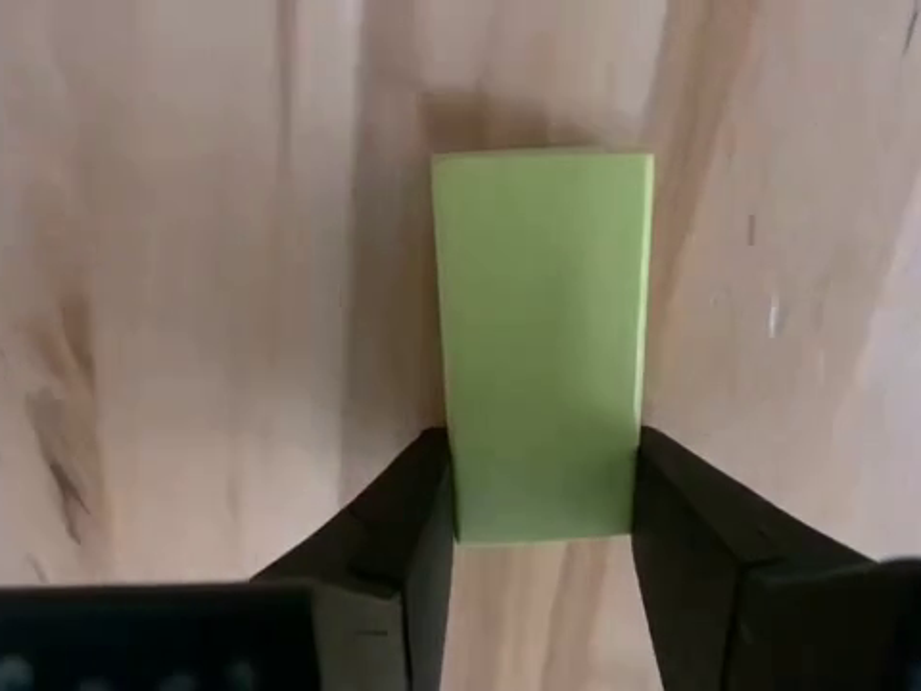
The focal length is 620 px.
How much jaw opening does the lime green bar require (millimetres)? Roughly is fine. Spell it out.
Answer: twenty-eight millimetres
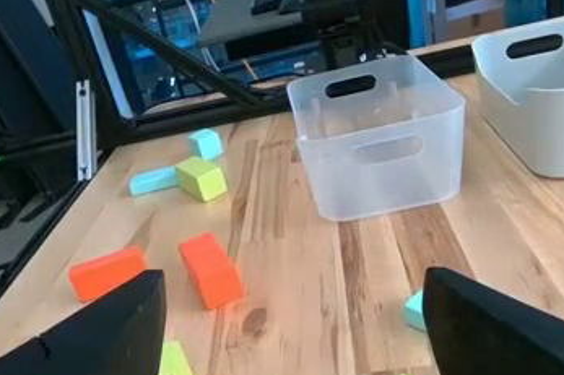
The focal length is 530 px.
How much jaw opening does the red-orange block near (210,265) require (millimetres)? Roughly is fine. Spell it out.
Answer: thirty-two millimetres
